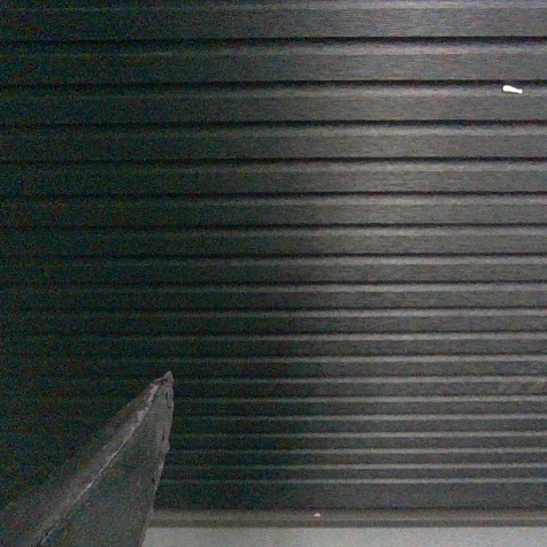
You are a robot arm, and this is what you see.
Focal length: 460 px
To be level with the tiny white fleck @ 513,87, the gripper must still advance 21 cm.
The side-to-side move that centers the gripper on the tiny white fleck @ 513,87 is 10 cm right.
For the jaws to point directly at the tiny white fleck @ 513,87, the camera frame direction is up.
